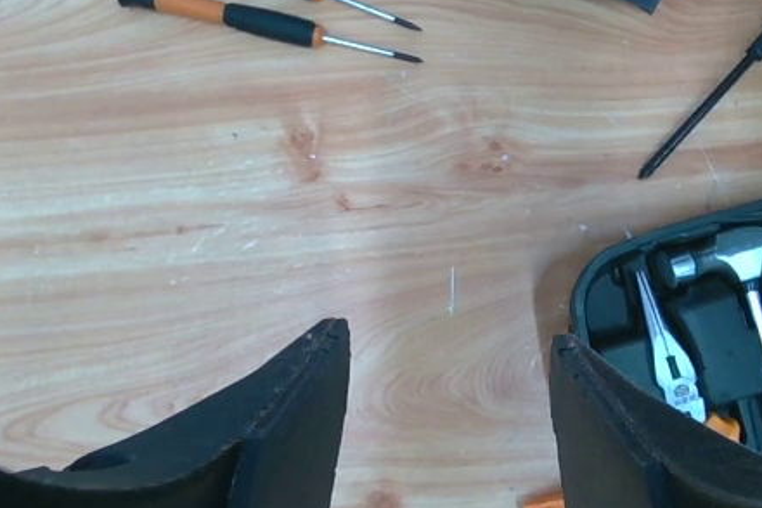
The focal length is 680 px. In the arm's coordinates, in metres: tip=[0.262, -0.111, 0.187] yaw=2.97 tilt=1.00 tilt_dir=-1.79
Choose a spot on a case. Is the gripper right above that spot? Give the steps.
Case: at (596, 290)
Spot straight below the gripper: (423, 340)
Gap right in the image ≈ 0.081 m
Gap up in the image ≈ 0.025 m
Image right, in the arm's axes = (cos(yaw), sin(yaw)) = (cos(2.97), sin(2.97)) = (-0.985, 0.171)
Image up, in the arm's axes = (-sin(yaw), cos(yaw)) = (-0.171, -0.985)
Move = gap right · image right + gap up · image up = 0.081 · (-0.985, 0.171) + 0.025 · (-0.171, -0.985) = (-0.084, -0.011) m
Target = tip + move = (0.262, -0.111) + (-0.084, -0.011) = (0.178, -0.122) m
Distance to move = √((-0.084)² + (-0.011)²) = 0.085 m
Lined up (within 0.02 m)? 0.085 ≥ 0.02, so no
